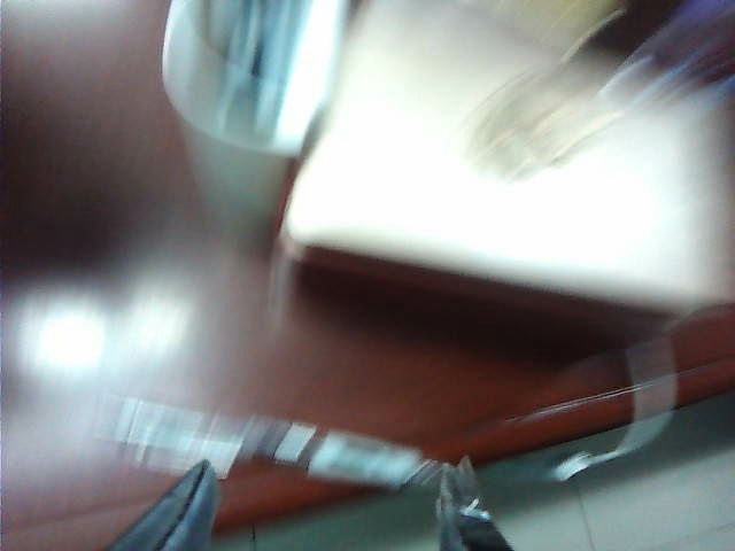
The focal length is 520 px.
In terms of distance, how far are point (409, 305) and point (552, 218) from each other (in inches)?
2.57

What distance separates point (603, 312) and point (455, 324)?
0.202ft

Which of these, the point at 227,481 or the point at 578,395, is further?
the point at 578,395

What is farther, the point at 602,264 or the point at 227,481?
the point at 227,481

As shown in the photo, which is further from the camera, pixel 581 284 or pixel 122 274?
pixel 122 274

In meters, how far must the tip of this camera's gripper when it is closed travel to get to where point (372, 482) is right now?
0.147

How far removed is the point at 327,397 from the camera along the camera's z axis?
23.8 cm

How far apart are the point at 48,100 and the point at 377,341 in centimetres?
20.2

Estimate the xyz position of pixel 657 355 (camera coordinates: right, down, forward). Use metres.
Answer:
(0.151, 0.044, 0.280)

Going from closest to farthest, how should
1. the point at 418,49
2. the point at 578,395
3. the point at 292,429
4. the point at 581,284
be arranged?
the point at 581,284 → the point at 418,49 → the point at 292,429 → the point at 578,395

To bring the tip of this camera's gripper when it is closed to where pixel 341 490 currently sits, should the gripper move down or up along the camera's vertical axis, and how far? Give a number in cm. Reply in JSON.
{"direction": "down", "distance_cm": 5.7}

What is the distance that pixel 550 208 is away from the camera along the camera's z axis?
0.186m

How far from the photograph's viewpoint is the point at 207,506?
9.0 cm

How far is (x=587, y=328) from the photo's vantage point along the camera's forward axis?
0.206 m

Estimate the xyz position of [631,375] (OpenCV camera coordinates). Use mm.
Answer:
(134, 53, 273)

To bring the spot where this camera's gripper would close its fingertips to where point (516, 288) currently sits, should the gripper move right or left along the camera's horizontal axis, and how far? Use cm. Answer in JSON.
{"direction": "right", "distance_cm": 5.9}

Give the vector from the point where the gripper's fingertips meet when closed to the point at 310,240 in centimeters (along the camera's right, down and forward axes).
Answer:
(-1.2, -4.8, 7.6)

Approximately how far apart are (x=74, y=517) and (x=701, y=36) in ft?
1.164

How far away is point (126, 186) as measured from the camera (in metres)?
0.253

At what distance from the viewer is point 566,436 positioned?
0.852 ft

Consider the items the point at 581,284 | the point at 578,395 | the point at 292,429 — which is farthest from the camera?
the point at 578,395

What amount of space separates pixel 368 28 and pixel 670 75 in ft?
0.587

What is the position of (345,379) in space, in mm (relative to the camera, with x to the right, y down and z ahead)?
(-14, 49, 243)

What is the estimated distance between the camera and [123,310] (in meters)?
0.233

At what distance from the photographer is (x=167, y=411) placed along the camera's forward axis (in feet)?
0.731

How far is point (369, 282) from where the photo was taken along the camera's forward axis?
19.4cm

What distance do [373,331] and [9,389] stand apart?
0.155m
